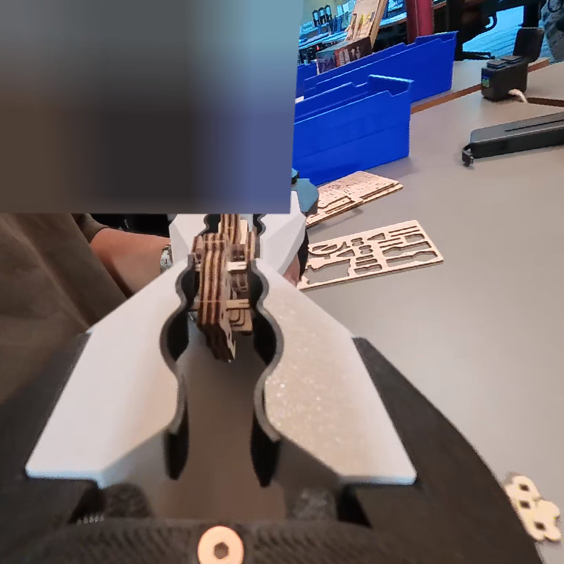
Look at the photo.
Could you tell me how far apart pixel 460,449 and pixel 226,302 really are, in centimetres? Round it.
9cm
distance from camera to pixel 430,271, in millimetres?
348mm
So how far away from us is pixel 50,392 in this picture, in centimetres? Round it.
7cm
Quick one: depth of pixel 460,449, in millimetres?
73mm
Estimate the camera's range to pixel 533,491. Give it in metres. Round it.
0.19m
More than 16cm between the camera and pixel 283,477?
no
